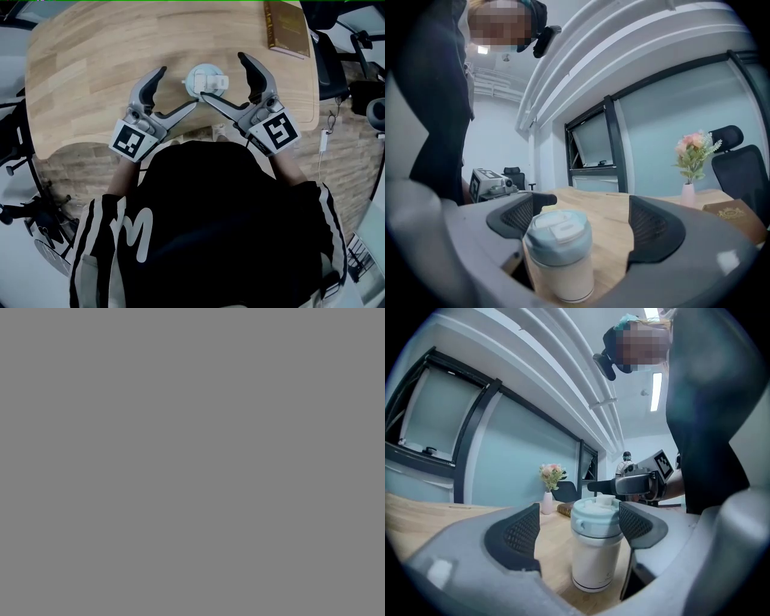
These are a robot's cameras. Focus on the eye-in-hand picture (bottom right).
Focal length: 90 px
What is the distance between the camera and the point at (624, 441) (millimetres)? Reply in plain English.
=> The z-distance from the camera to the point at (624, 441) is 3224 mm.
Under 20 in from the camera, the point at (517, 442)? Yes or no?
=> no
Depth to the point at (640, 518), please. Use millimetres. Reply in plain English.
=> Seen from the camera, the point at (640, 518) lies at a depth of 53 mm.
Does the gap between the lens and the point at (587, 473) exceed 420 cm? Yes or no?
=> no
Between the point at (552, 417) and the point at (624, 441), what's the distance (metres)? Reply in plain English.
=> Going straight from the point at (552, 417) to the point at (624, 441) covers 2.920 m.
